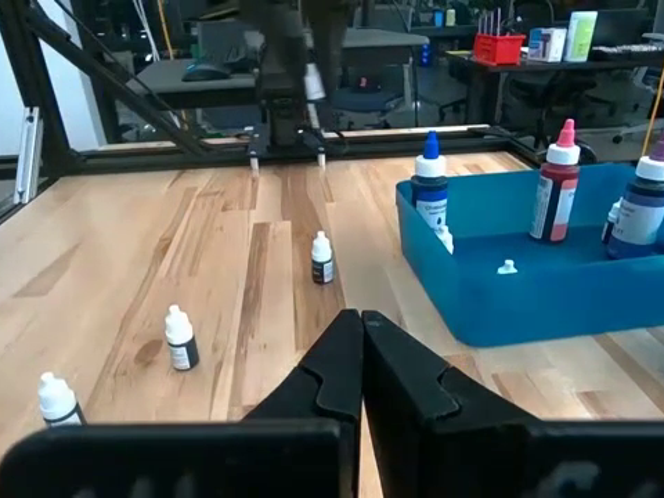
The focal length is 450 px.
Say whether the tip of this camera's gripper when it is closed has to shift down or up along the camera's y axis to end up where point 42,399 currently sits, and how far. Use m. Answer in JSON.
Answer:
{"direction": "down", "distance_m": 0.066}

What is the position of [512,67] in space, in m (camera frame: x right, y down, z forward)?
(0.981, -0.991, 2.480)

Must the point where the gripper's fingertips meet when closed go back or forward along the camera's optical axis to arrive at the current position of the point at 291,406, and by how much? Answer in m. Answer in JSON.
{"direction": "back", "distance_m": 0.048}

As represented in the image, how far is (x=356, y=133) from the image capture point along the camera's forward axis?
0.810 meters

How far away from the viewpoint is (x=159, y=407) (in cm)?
28.7

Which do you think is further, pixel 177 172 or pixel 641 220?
pixel 177 172

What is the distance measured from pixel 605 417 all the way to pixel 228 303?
28.4 cm

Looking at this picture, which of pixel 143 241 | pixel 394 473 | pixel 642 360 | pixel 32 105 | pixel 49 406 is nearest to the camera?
pixel 394 473

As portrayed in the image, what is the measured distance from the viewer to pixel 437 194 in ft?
1.375

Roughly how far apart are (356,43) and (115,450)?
1.384 meters

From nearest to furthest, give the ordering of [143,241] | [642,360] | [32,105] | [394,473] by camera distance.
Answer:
[394,473] < [642,360] < [143,241] < [32,105]

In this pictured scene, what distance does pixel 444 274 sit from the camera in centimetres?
34.3

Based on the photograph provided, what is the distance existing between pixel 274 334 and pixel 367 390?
27.0cm

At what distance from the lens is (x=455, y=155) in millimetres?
751

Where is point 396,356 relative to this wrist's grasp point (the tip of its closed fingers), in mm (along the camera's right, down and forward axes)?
(5, -1, -31)

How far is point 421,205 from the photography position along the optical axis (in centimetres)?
42.5

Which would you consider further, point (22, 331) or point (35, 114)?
point (35, 114)

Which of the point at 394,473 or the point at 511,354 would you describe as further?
the point at 511,354

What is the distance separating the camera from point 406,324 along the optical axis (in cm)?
35.8

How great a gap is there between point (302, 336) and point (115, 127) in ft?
10.696

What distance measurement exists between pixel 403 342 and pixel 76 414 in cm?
25.4

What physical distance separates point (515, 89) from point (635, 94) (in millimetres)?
1140

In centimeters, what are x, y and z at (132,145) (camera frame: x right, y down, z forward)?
(-35.4, -18.2, 78.1)

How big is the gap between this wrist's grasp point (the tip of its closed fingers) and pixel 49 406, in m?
0.229

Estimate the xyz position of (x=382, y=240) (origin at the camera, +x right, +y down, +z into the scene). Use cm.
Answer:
(5.4, -1.0, 48.7)

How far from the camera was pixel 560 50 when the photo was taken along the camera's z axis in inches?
97.64

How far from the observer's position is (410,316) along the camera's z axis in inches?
14.44
